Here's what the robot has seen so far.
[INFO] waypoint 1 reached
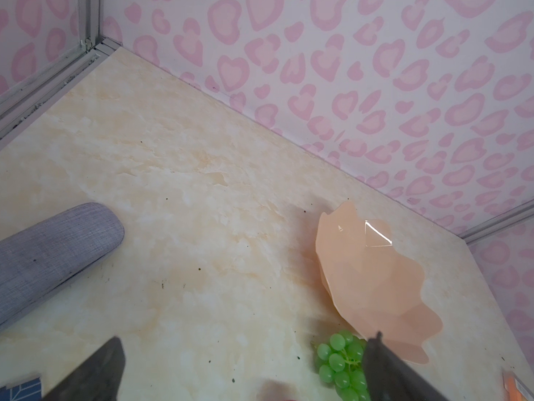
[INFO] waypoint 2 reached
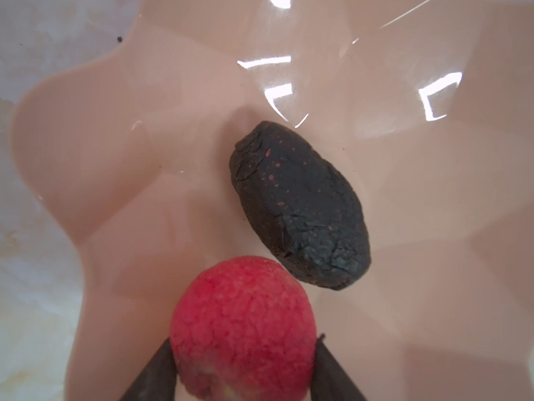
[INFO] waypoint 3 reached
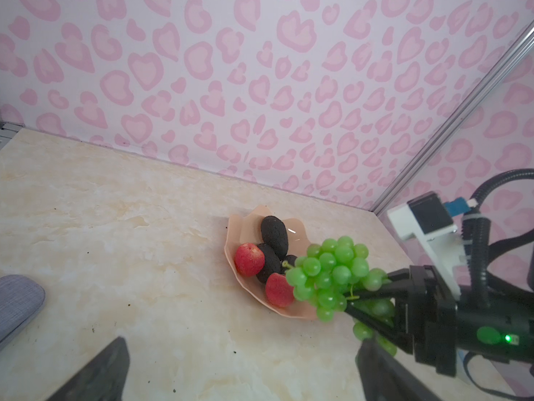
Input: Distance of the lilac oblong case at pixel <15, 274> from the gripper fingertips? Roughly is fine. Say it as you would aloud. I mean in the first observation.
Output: Twenty-three centimetres
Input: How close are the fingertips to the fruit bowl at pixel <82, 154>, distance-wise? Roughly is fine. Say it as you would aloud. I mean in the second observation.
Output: Nine centimetres
